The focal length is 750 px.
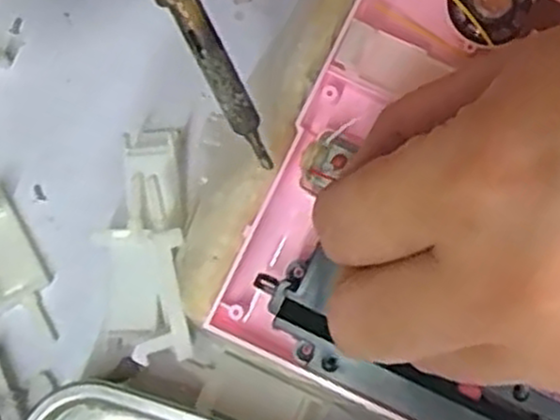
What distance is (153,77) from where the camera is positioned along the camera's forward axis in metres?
0.296

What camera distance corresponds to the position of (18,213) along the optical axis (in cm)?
29.5

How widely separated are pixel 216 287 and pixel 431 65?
0.098 m

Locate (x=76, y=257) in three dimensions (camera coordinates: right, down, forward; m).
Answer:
(-0.072, 0.016, 0.292)

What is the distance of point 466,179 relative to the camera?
14.4 cm

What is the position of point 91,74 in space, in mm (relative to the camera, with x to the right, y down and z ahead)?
(-71, -53, 299)

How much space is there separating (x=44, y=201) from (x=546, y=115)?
0.205m

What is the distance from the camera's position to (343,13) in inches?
9.37

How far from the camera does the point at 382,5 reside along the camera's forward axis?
25.2cm

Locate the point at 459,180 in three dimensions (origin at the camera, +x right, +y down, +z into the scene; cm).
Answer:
(3.5, -0.6, 14.5)

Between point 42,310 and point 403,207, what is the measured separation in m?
0.178

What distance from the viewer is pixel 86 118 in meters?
0.298

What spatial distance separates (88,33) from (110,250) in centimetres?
8.7

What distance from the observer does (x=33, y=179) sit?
0.972 feet

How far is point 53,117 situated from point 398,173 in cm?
18.2

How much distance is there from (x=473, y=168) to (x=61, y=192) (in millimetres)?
192

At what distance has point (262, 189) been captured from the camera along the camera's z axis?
0.240 meters

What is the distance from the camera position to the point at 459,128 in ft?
0.493
